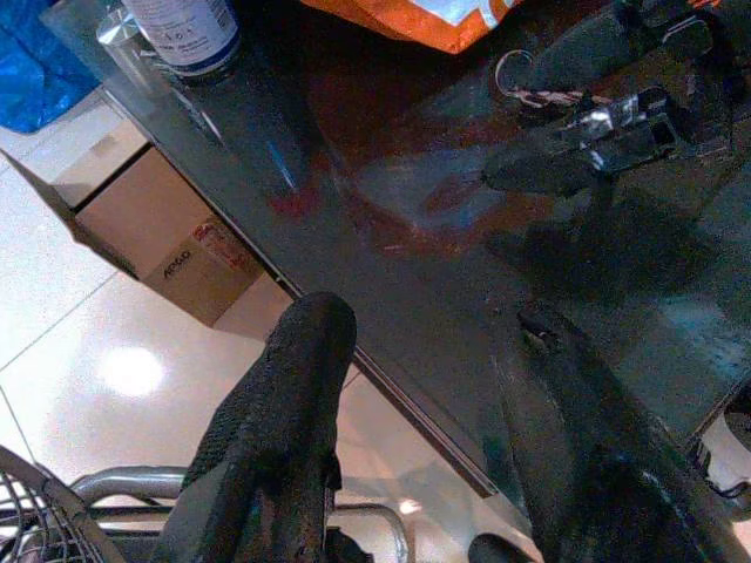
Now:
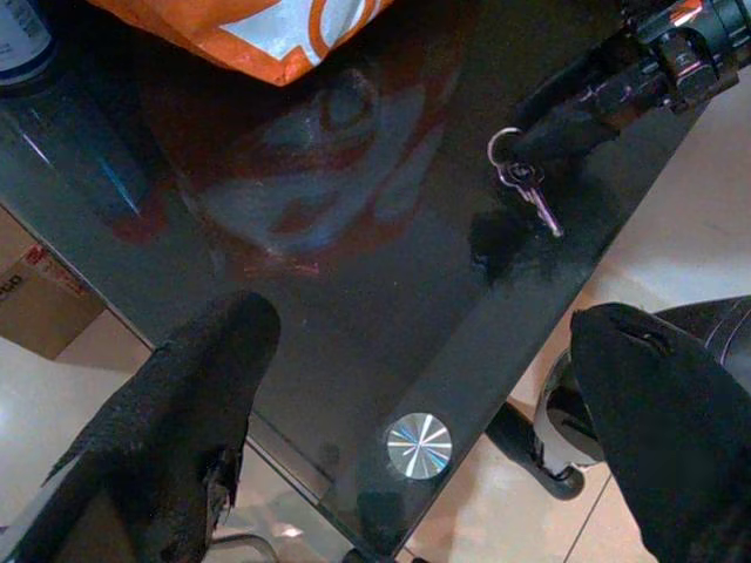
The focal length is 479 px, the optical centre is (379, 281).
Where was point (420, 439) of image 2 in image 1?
hidden
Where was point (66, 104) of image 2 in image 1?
[247, 88]
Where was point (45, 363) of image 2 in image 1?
[204, 329]
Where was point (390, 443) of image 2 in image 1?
hidden
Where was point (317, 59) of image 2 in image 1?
[494, 21]
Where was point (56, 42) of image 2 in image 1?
[240, 32]
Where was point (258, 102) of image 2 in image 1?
[428, 74]
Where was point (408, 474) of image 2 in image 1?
hidden
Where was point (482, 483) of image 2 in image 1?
hidden
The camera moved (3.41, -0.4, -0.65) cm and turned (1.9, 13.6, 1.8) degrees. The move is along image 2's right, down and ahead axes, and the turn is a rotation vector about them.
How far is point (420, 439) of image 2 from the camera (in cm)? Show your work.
In image 1: hidden, so can't triangulate
Depth ≈ 21.4 cm
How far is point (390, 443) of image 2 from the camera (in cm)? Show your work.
In image 1: hidden, so can't triangulate
Depth ≈ 21.4 cm
